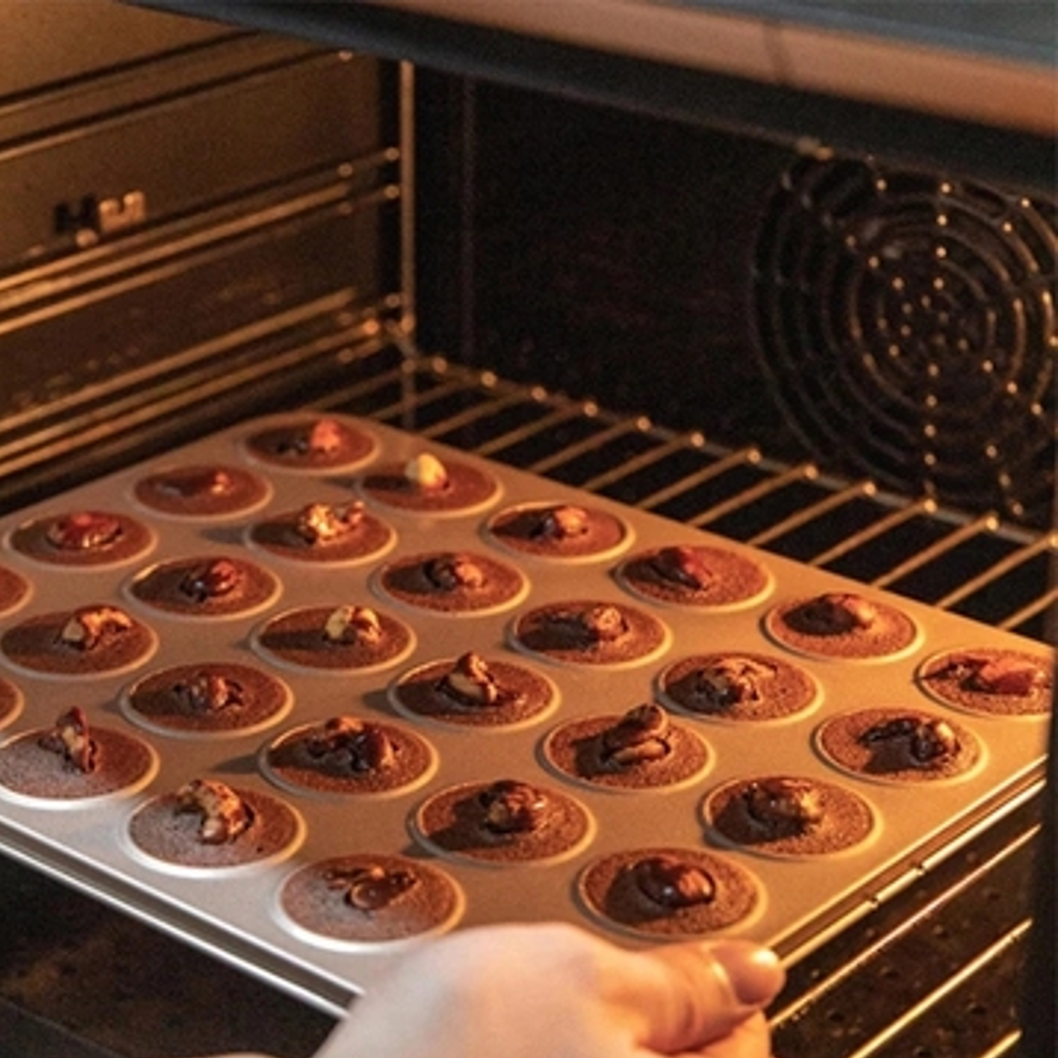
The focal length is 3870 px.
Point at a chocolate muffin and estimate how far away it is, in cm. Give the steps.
Position in the image: (669, 891)
Edge pixels: (577, 885), (760, 896)
Apparent size = sqrt((760 - 577)^2 + (896 - 885)^2) = 183 px
True size ≈ 5.0 cm
Distance = focal length * true size / apparent size = 3870 * 5.0 / 183 = 105.7 cm
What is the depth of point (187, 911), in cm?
105.8
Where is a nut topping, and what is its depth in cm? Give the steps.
Position in the image: (917, 737)
Edge pixels: (867, 731), (961, 746)
Apparent size = sqrt((961 - 867)^2 + (746 - 731)^2) = 95 px
True size ≈ 2.8 cm
Distance = focal length * true size / apparent size = 3870 * 2.8 / 95 = 114.1 cm
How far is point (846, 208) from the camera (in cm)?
128.2
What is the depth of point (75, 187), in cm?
128.7
